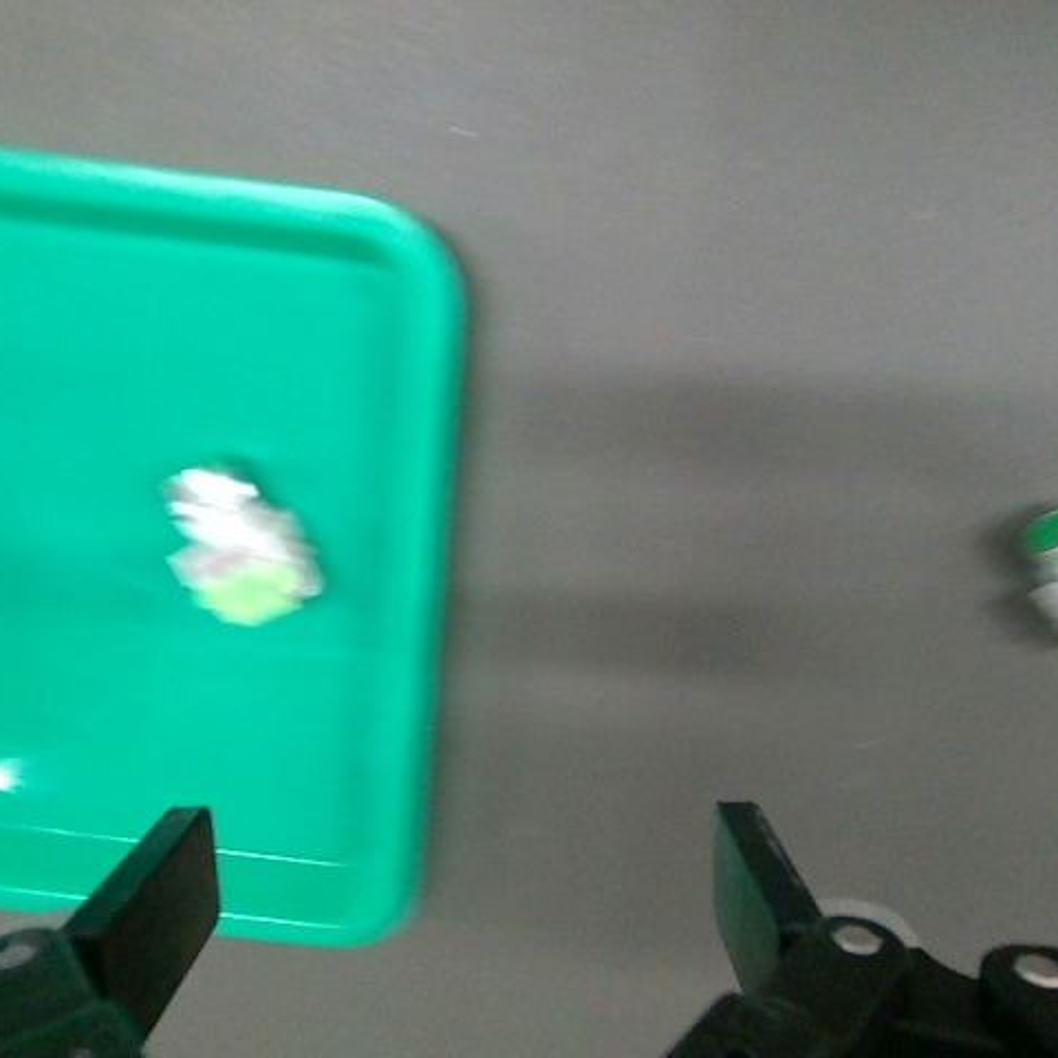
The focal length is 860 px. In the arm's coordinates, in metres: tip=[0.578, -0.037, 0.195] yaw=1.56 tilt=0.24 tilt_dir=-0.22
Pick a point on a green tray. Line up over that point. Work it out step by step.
Green tray: pixel (47, 336)
Where the gripper would land: (520, 535)
Offset right in the image ≈ -0.183 m
Offset up in the image ≈ 0.085 m
Image right, in the arm's axes = (cos(yaw), sin(yaw)) = (cos(1.56), sin(1.56)) = (0.011, 1.000)
Image up, in the arm's axes = (-sin(yaw), cos(yaw)) = (-1.000, 0.011)
Move = offset right × image right + offset up × image up = -0.183 × (0.011, 1.000) + 0.085 × (-1.000, 0.011) = (-0.087, -0.182) m
New position = tip + move = (0.578, -0.037) + (-0.087, -0.182) = (0.491, -0.219) m
Distance to move = √((-0.087)² + (-0.182)²) = 0.202 m
Already lined up (within 0.02 m)? 0.202 ≥ 0.02, so no
